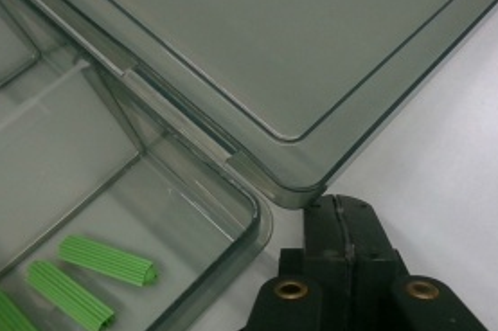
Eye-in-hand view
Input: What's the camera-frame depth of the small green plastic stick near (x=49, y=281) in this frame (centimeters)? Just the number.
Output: 9.8
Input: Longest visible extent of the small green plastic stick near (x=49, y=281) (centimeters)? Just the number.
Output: 2.5
